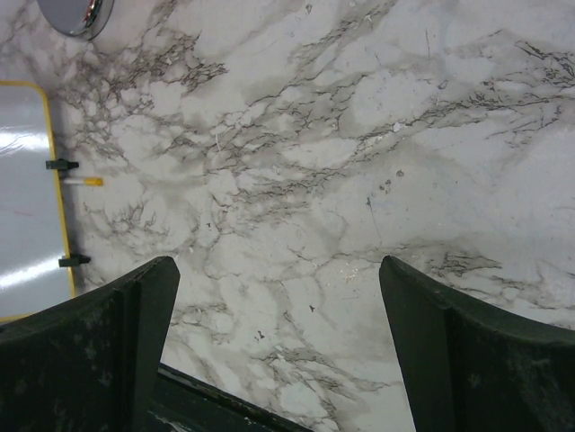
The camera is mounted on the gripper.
The z-distance from the camera to the spot at column 350, row 392 is 13.5 inches.
The z-distance from the camera to the spot at column 40, row 322 is 3.1 inches.
The z-distance from the camera to the spot at column 207, row 358 is 17.5 inches.
